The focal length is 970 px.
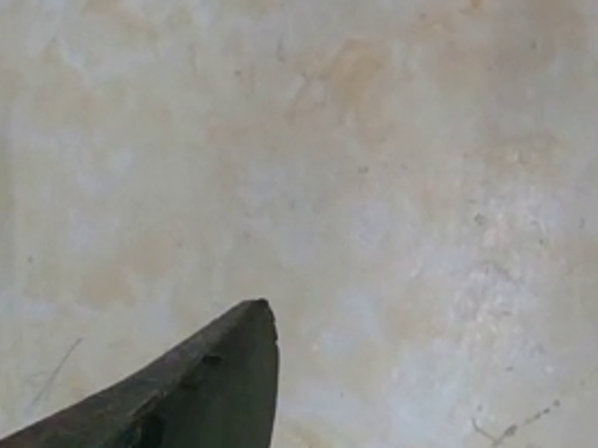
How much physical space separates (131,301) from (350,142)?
0.11 metres

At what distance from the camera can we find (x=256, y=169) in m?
0.31

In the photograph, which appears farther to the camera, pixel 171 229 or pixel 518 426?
pixel 171 229

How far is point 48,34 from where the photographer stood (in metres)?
0.38

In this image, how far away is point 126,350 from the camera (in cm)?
35.8

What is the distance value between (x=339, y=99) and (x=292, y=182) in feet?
0.10

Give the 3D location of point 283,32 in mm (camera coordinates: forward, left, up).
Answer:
(300, 3, 58)

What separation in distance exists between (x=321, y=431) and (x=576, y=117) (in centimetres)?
12.6

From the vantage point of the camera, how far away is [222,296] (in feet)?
1.06

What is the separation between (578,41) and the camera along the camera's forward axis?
0.23 m

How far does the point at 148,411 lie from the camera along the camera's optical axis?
102mm

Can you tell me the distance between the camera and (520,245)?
0.813ft

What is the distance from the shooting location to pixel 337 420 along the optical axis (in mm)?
295

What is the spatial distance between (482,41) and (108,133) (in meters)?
0.16

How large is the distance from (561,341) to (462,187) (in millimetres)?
49

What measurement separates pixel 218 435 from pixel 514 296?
0.482ft

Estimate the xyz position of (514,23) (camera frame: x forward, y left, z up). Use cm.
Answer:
(24.5, -5.6, 5.2)

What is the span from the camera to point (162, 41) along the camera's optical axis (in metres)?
0.34

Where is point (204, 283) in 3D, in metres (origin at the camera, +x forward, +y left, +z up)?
(0.329, 0.028, -0.019)
